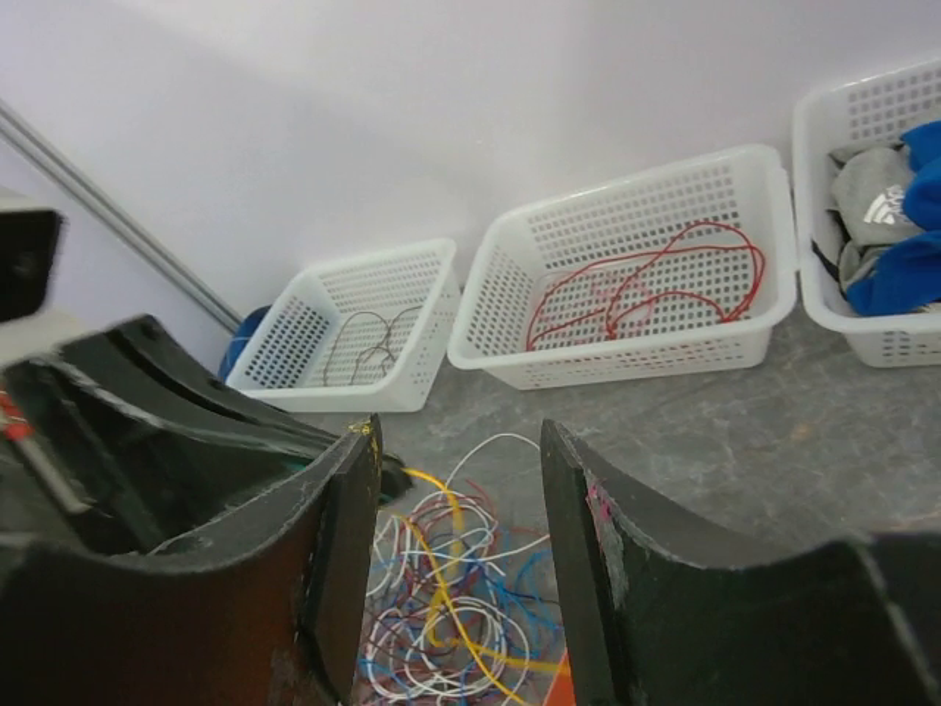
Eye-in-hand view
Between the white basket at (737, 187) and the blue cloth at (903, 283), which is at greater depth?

The white basket

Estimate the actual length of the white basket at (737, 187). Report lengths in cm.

35.2 centimetres

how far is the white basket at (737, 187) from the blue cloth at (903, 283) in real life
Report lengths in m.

0.224 metres

